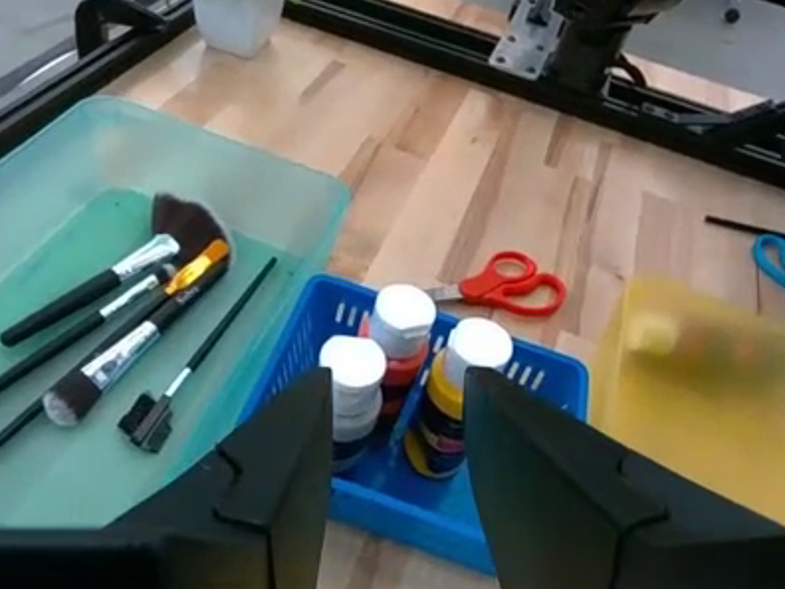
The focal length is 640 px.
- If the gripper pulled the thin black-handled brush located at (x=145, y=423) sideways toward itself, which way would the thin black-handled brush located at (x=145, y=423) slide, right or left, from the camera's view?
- Right
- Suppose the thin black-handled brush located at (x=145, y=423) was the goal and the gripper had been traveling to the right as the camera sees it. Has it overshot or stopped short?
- Overshot
